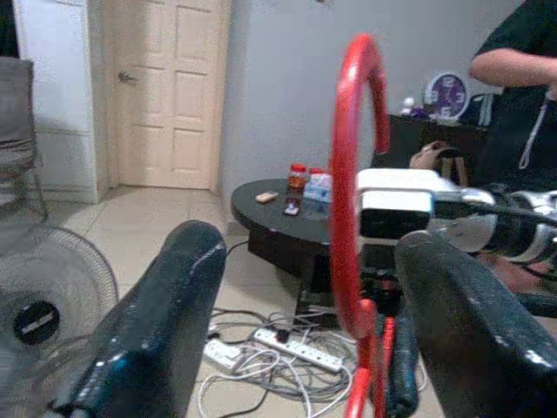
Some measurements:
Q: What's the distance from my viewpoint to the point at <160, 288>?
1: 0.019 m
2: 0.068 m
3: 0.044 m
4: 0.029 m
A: 2
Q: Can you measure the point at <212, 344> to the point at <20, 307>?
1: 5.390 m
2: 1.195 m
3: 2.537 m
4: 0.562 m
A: 4
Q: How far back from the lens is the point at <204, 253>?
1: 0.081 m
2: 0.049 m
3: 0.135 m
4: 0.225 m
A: 1
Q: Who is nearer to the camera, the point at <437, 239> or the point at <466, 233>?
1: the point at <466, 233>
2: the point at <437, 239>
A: 2
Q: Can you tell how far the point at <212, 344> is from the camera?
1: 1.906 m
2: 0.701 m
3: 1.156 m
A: 3
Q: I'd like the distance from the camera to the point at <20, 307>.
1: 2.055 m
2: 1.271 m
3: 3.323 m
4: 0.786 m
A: 4
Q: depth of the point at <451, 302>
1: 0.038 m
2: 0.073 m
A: 2
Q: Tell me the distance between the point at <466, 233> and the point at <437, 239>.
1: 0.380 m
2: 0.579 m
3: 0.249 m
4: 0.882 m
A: 3
